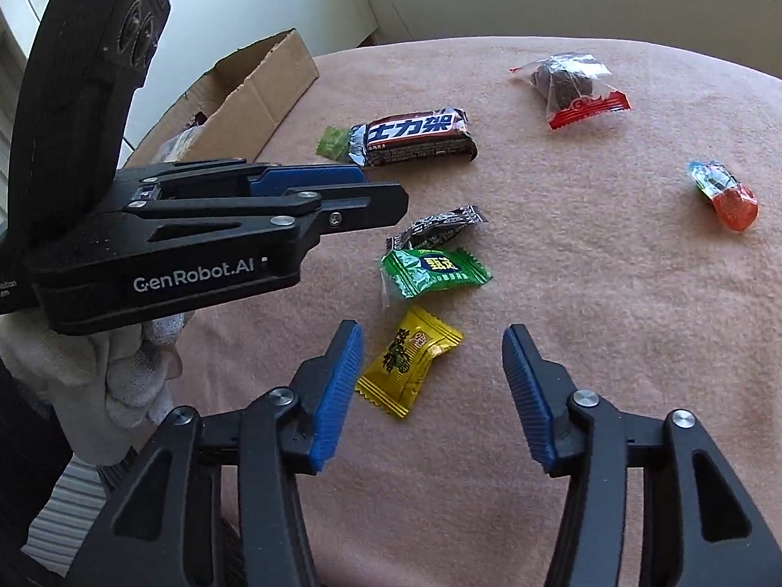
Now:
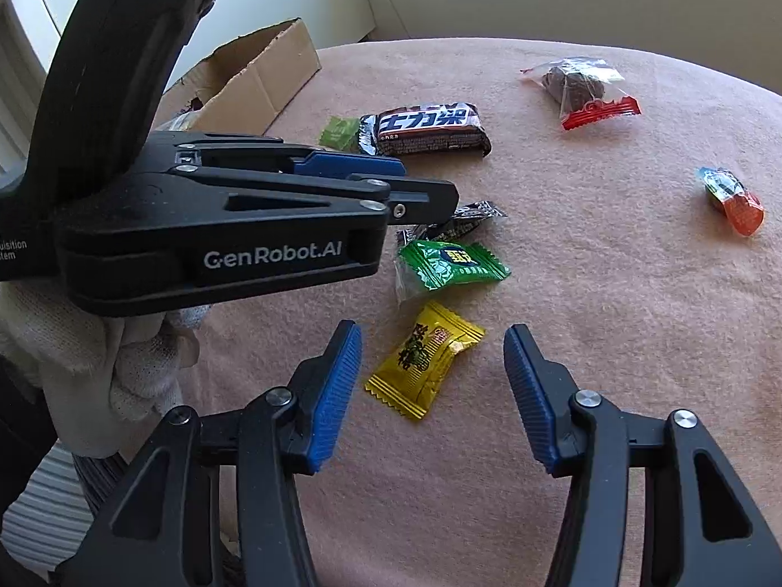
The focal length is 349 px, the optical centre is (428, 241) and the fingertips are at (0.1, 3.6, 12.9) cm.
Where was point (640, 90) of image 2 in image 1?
[632, 83]
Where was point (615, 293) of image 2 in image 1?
[596, 295]
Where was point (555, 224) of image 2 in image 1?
[538, 227]
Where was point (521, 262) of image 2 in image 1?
[503, 266]
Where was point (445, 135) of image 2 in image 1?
[431, 141]
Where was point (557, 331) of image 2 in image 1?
[536, 334]
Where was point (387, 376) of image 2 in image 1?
[373, 377]
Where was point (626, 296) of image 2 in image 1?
[606, 299]
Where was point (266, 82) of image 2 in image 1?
[264, 94]
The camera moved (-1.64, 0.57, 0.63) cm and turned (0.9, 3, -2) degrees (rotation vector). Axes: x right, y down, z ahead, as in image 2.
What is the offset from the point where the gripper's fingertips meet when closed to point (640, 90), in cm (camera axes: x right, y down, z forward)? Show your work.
Same point in image 1: (632, 83)
Lens distortion: too large to triangulate
Depth by eye ≈ 20.7 cm
Right of the camera ≈ 15.8 cm
Down from the camera ≈ -11.3 cm
Offset = (right, down, depth) - fingertips = (15.8, -11.3, 20.7) - (0.1, 3.6, 12.9) = (15.7, -14.9, 7.8) cm
If I closed now, would that point be between the fingertips? no
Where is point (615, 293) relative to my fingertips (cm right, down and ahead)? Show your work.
Same point in image 1: (596, 295)
Lens distortion: too large to triangulate
Depth by eye ≈ 13.3 cm
Right of the camera ≈ 8.0 cm
Down from the camera ≈ 2.2 cm
Offset = (right, down, depth) - fingertips = (8.0, 2.2, 13.3) - (0.1, 3.6, 12.9) = (7.9, -1.4, 0.4) cm
If I closed now, would that point be between the fingertips? no
